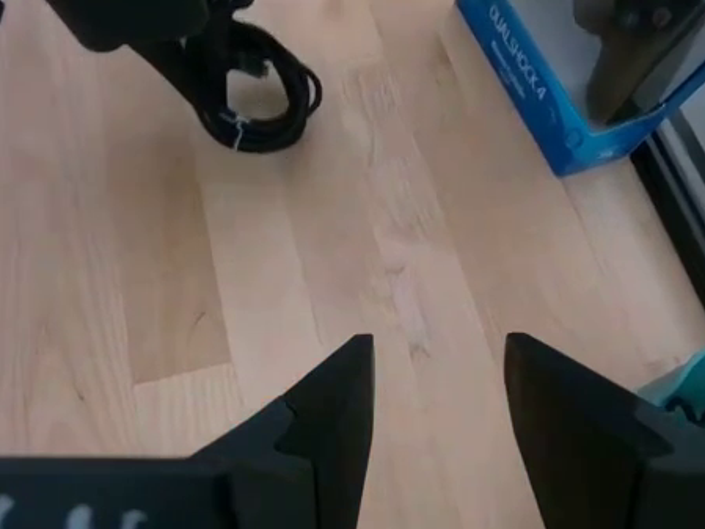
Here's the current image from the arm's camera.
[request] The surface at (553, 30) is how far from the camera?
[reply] 31.3 cm
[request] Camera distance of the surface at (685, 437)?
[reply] 6.0 cm
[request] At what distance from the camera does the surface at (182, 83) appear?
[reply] 27.2 cm
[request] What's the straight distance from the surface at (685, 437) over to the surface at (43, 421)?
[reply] 26.2 cm
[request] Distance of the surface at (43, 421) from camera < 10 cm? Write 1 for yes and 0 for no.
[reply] 0
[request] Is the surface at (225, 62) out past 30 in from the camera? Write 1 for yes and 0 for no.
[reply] 0
